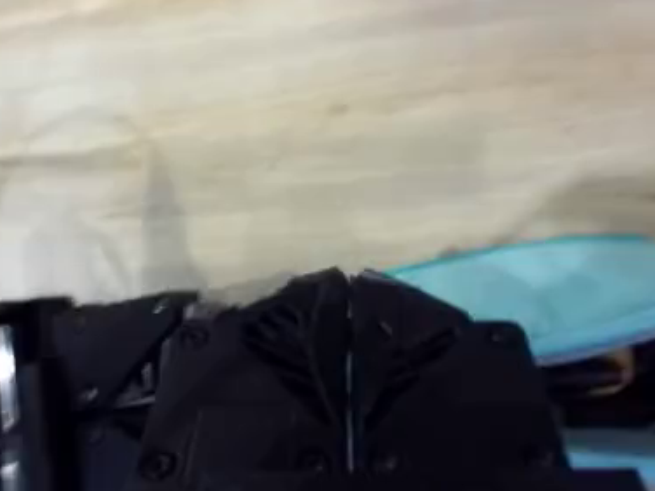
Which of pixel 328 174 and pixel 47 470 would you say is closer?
pixel 47 470

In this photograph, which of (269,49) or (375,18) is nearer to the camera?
(375,18)

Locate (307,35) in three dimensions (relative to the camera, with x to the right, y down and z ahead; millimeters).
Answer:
(-11, -119, 361)

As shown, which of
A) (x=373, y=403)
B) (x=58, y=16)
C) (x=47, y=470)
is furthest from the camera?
(x=58, y=16)

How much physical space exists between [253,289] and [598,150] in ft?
0.646

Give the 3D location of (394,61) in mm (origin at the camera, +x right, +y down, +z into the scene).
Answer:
(36, -98, 339)

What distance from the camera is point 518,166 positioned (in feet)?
1.020

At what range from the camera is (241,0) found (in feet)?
1.243

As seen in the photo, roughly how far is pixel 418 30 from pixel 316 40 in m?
0.060

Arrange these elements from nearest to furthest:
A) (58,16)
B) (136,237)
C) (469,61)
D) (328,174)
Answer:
(469,61), (328,174), (136,237), (58,16)

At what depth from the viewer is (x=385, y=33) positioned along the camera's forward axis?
0.342 meters

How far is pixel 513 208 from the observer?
0.311 m

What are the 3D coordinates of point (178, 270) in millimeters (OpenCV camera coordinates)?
(-90, 15, 388)

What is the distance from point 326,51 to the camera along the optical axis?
1.165 ft

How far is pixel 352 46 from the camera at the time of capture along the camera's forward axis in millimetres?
349

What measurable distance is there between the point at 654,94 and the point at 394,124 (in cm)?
12.4

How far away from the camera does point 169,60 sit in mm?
399

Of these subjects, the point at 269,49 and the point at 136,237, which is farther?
the point at 136,237

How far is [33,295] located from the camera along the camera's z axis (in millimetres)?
435

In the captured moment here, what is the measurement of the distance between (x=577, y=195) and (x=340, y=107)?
133 millimetres

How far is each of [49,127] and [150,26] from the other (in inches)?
3.98

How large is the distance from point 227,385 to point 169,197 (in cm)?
28.0

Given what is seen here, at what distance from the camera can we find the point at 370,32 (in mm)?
345
